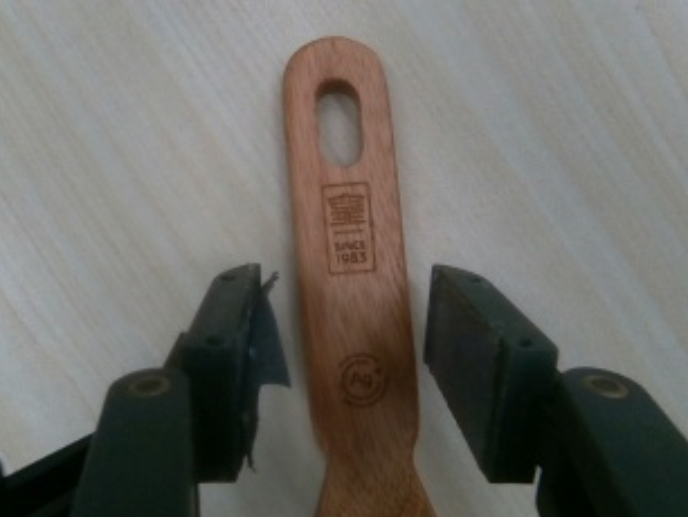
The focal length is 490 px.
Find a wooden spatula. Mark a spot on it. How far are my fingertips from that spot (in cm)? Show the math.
Where the fingertips would meet: at (339, 297), depth ≈ 11.2 cm
Wooden spatula: at (351, 259), depth ≈ 11.5 cm
Ahead = object depth − fingertip depth = 11.5 − 11.2 = 0.3 cm
Right of the fingertips ≈ 0.3 cm
Down from the fingertips ≈ -0.9 cm
Distance = √(ahead² + right² + down²) = √(0.3² + 0.3² + (-0.9)²) = 1.0 cm
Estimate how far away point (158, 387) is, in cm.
6.7
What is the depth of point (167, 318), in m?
0.123
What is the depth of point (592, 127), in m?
0.126
